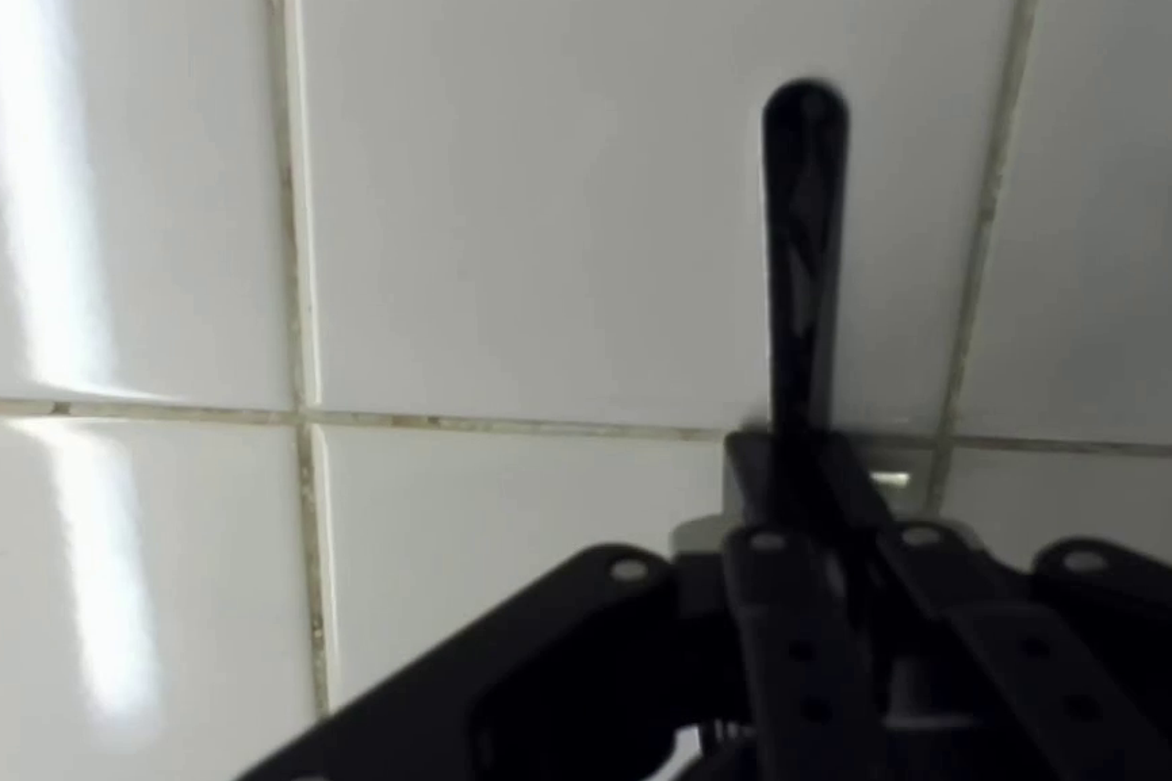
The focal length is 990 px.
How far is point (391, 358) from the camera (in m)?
0.165
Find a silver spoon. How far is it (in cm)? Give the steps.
Location: (804, 234)
Opposite edges: (805, 79), (805, 432)
Size in pixels = 432 - 79 = 353 px
True size ~ 5.6 cm
Distance from the camera = focal length * true size / size in pixels = 990 * 5.6 / 353 = 15.7 cm
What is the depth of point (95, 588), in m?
0.181
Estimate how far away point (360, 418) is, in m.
0.169
